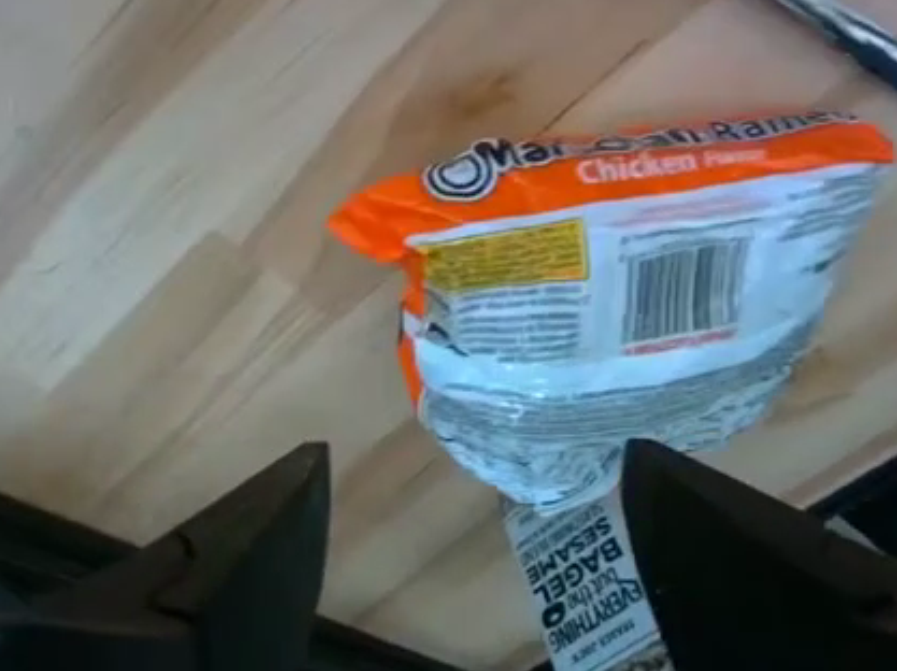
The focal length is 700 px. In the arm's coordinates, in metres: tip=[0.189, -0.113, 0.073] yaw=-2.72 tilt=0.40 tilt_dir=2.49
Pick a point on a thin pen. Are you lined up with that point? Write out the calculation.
Thin pen: at (863, 41)
Going straight down, the gripper lands at: (411, 271)
Error right in the image ≈ 0.117 m
Error up in the image ≈ 0.033 m
Image right, in the arm's axes = (cos(yaw), sin(yaw)) = (cos(-2.72), sin(-2.72)) = (-0.912, -0.409)
Image up, in the arm's axes = (-sin(yaw), cos(yaw)) = (0.409, -0.912)
Move = error right × image right + error up × image up = 0.117 × (-0.912, -0.409) + 0.033 × (0.409, -0.912) = (-0.093, -0.078) m
Target = tip + move = (0.189, -0.113) + (-0.093, -0.078) = (0.096, -0.191) m
Length of the move = √((-0.093)² + (-0.078)²) = 0.121 m
Lined up (within 0.02 m)? 0.121 ≥ 0.02, so no
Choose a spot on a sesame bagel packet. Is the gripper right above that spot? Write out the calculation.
Sesame bagel packet: at (584, 607)
Going straight down, the gripper lands at: (411, 271)
Error right in the image ≈ 0.045 m
Error up in the image ≈ -0.108 m
Image right, in the arm's axes = (cos(yaw), sin(yaw)) = (cos(-2.72), sin(-2.72)) = (-0.912, -0.409)
Image up, in the arm's axes = (-sin(yaw), cos(yaw)) = (0.409, -0.912)
Move = error right × image right + error up × image up = 0.045 × (-0.912, -0.409) + (-0.108) × (0.409, -0.912) = (-0.085, 0.080) m
Target = tip + move = (0.189, -0.113) + (-0.085, 0.080) = (0.104, -0.033) m
Length of the move = √((-0.085)² + 0.080²) = 0.117 m
Lined up (within 0.02 m)? 0.117 ≥ 0.02, so no
